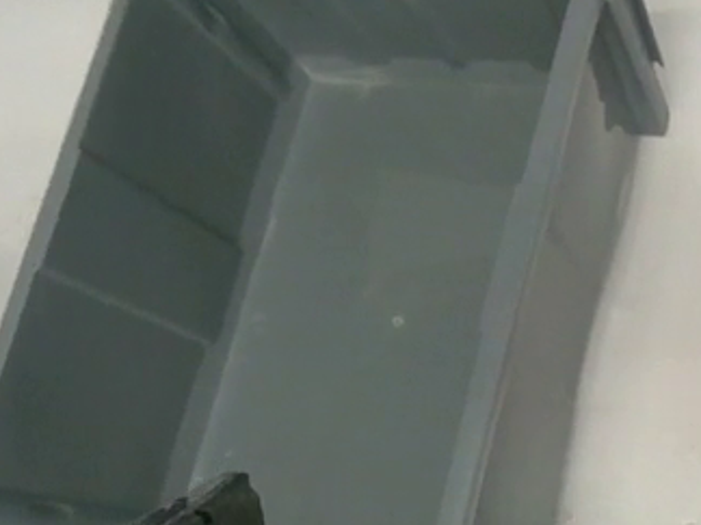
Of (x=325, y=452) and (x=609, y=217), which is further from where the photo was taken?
(x=325, y=452)

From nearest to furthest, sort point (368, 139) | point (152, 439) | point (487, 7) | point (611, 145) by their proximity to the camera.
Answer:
1. point (611, 145)
2. point (487, 7)
3. point (152, 439)
4. point (368, 139)

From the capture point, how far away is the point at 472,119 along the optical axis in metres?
0.641

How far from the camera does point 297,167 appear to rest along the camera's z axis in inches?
27.39

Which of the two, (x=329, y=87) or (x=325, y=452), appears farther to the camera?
(x=329, y=87)

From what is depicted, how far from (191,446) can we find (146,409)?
0.048 meters

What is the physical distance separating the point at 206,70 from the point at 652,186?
290 millimetres

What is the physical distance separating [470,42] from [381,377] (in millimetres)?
222

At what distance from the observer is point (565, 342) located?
0.503 meters

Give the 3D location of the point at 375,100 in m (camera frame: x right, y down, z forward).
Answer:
(0.021, -0.113, 0.685)

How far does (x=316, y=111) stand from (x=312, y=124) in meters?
0.010

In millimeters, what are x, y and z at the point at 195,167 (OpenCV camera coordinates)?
(-93, -58, 634)

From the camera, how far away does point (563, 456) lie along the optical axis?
0.525 m

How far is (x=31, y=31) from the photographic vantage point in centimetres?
89.5

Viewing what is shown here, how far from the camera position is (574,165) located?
467 millimetres

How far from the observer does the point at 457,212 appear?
621 millimetres

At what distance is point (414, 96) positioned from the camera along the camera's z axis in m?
0.670

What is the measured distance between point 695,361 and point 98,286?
0.346 meters

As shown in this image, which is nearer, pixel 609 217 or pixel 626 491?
pixel 626 491

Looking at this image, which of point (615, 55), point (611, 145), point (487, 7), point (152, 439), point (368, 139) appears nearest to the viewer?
point (615, 55)

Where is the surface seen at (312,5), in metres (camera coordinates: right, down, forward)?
(-0.020, -0.163, 0.633)

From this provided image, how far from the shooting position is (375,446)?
59.0 centimetres

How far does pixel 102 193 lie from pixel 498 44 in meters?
0.254
